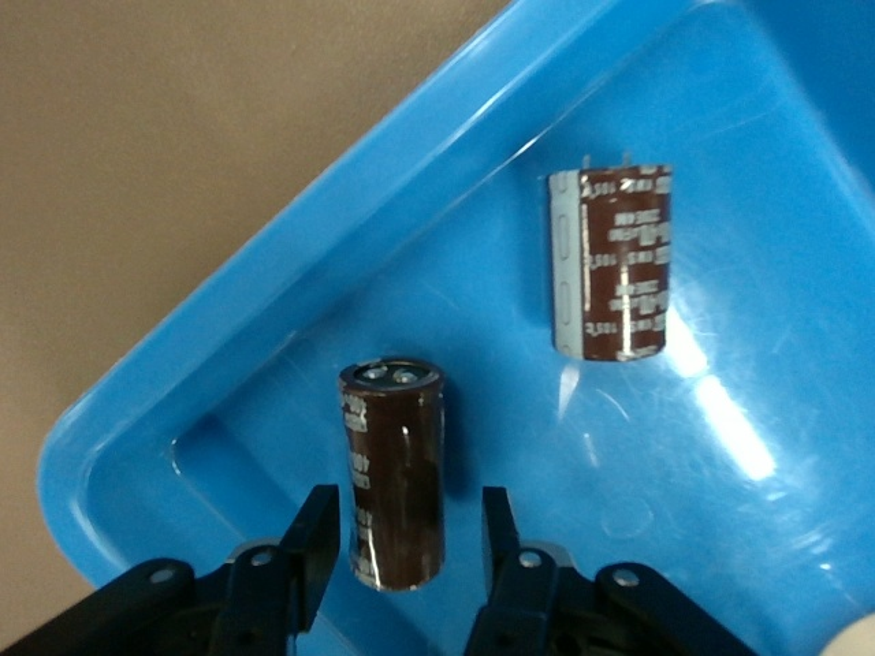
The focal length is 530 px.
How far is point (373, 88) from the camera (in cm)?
14.6
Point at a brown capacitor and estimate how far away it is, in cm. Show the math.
Pixel: (395, 473)
Edges: (391, 358), (393, 590)
Apparent size = sqrt((393 - 391)^2 + (590 - 358)^2) = 232 px
Real size: about 6.5 cm
Distance from the camera = focal length * real size / apparent size = 530 * 6.5 / 232 = 14.8 cm
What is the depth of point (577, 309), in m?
0.13
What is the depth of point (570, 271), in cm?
12.6
